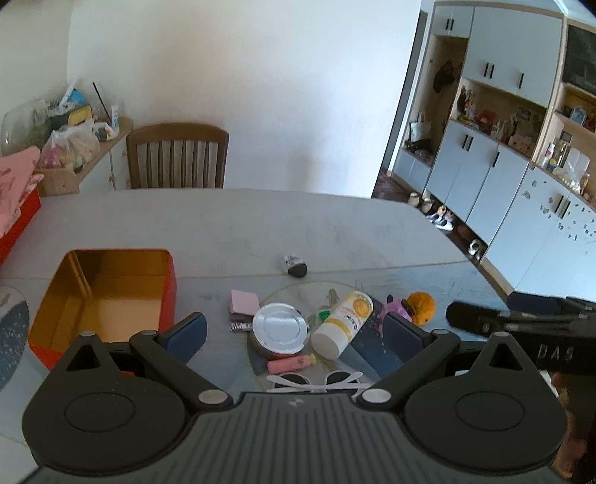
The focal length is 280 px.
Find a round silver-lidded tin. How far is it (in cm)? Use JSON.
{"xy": [281, 330], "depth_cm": 34.3}
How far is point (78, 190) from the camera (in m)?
0.559
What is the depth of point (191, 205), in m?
0.586
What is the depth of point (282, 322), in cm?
35.2
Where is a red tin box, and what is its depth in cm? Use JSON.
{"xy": [101, 298], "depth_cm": 34.8}
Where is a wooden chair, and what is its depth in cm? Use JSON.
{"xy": [178, 156], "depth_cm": 111.2}
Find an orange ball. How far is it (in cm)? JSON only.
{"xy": [420, 307], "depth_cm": 39.8}
